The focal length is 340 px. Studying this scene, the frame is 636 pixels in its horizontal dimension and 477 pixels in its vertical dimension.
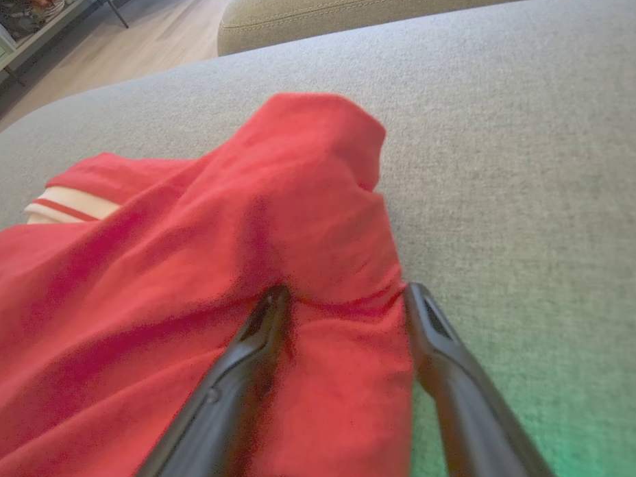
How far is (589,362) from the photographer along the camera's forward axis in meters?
0.077

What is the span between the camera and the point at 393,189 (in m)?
0.134

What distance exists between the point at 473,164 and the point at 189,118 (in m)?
0.196

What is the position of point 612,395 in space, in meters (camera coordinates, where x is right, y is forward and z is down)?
(0.071, 0.072, 0.037)

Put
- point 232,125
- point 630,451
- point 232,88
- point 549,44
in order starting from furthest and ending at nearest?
point 232,88 > point 232,125 > point 549,44 > point 630,451

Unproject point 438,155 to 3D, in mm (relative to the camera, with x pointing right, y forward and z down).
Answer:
(49, 136, -34)

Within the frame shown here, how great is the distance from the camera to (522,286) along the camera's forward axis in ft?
0.309

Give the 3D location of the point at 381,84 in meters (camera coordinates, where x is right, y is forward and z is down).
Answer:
(0.034, 0.184, -0.082)

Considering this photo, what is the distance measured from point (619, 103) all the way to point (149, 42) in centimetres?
227.0

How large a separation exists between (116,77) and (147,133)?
186.1 cm

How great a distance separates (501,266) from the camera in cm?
10.0

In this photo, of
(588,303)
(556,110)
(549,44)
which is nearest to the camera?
(588,303)

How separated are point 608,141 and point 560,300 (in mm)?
66

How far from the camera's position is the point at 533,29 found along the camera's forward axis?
6.69 inches

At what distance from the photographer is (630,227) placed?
9.2 cm

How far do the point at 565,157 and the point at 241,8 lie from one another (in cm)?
51.9

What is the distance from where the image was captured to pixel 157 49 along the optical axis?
5.849 feet

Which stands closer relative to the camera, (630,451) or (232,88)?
(630,451)

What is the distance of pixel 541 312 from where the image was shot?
88 mm

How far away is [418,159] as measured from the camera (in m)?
0.139

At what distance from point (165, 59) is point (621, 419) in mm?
1945

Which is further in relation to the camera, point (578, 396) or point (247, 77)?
point (247, 77)

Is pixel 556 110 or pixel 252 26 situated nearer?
pixel 556 110
